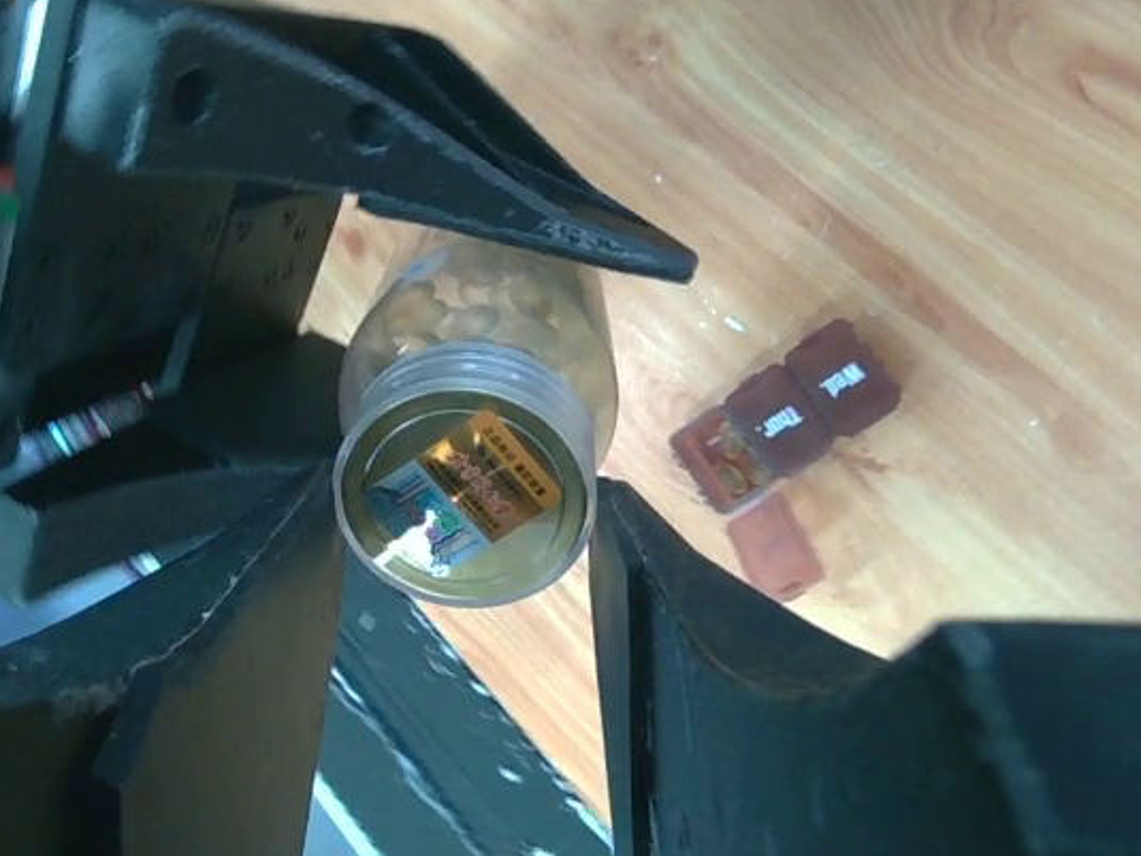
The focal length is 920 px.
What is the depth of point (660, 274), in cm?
18.4
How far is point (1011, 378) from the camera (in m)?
0.334
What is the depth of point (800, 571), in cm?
33.7
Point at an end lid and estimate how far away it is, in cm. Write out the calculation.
Position in the image: (777, 549)
Edge pixels: (751, 504), (796, 596)
Apparent span = sqrt((796 - 751)**2 + (596 - 504)**2) = 102 px
True span ~ 3.8 cm
Distance from the camera = focal length * true span / apparent span = 920 * 3.8 / 102 = 34.3 cm
